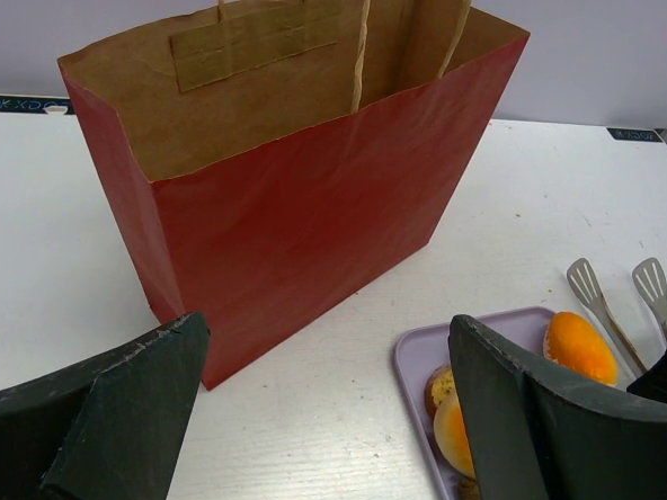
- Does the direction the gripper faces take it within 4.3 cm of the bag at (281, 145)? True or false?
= true
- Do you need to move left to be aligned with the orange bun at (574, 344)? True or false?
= false
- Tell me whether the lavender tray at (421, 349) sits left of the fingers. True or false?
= false
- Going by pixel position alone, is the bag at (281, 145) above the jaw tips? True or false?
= true
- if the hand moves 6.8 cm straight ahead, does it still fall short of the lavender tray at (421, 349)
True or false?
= true
